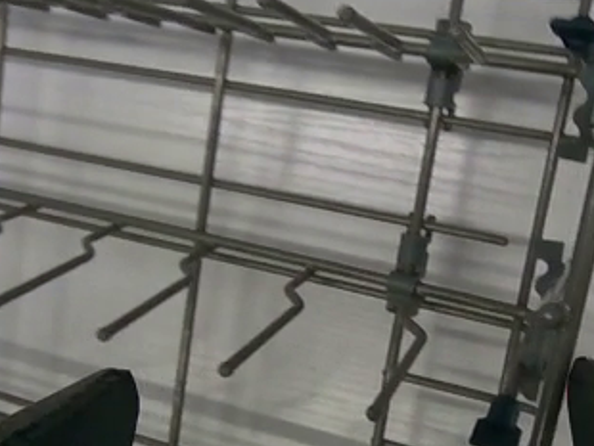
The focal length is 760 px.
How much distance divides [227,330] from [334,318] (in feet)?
0.17

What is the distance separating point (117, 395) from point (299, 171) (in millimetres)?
198

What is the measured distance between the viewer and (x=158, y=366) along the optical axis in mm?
358

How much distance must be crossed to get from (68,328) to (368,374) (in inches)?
6.04

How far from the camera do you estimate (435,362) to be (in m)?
0.31

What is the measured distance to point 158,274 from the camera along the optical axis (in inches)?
14.01

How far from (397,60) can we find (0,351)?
0.24 m

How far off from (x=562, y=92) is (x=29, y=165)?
250mm

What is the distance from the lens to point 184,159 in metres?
0.35

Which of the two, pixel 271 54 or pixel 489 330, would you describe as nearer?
pixel 489 330

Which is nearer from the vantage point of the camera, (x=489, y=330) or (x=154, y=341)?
(x=489, y=330)

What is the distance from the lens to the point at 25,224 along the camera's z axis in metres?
0.38

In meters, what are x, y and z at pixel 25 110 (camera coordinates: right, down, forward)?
(-0.128, -0.053, 0.381)

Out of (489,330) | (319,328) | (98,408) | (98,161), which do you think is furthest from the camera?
(98,161)

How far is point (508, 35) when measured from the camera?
0.29 m

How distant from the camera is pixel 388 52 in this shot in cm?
29.2

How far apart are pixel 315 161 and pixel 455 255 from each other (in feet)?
0.24

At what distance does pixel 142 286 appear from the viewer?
35.9 cm

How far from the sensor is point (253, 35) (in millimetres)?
322

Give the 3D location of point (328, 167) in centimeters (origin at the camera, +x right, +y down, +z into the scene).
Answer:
(1.4, -2.3, 32.3)

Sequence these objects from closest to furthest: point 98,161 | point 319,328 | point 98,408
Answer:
1. point 98,408
2. point 319,328
3. point 98,161

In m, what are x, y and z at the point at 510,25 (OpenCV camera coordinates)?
(0.082, -0.076, 0.290)

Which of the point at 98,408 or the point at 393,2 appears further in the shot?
the point at 393,2
